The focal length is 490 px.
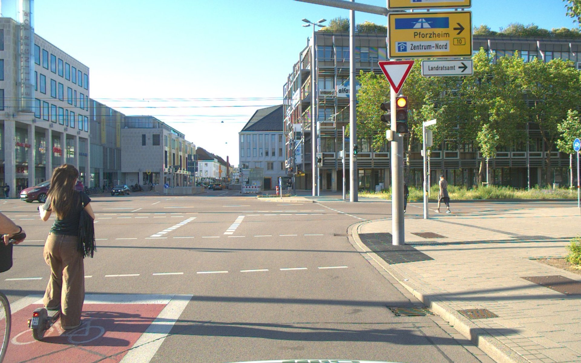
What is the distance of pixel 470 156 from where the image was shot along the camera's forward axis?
69467mm

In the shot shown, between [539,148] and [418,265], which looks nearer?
[418,265]

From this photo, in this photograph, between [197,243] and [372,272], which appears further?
[197,243]

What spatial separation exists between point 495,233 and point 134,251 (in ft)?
29.8

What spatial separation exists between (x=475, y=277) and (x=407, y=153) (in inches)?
2238

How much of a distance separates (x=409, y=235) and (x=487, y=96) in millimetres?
54661

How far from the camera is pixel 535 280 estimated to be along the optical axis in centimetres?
694

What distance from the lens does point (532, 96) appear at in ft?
220

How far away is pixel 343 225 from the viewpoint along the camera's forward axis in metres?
16.0

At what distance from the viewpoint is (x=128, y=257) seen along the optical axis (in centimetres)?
939

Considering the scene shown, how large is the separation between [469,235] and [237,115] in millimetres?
23647

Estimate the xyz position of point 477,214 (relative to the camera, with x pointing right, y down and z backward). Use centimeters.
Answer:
(754, 142, -2023)

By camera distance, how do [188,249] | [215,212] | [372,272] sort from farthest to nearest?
1. [215,212]
2. [188,249]
3. [372,272]

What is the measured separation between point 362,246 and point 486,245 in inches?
104

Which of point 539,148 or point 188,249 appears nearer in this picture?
point 188,249

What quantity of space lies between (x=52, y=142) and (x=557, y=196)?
6589cm

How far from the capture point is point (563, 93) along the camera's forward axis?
6327 centimetres

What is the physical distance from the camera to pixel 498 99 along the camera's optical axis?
55.2 metres

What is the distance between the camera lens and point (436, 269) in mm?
8051

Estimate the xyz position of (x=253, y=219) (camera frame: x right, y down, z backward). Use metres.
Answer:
(-1.58, 1.47, -18.39)

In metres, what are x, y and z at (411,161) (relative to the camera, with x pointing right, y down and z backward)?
(16.03, -2.20, -67.57)

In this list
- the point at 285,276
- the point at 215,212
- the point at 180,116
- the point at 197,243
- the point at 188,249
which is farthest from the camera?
the point at 180,116

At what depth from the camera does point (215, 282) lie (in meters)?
7.25
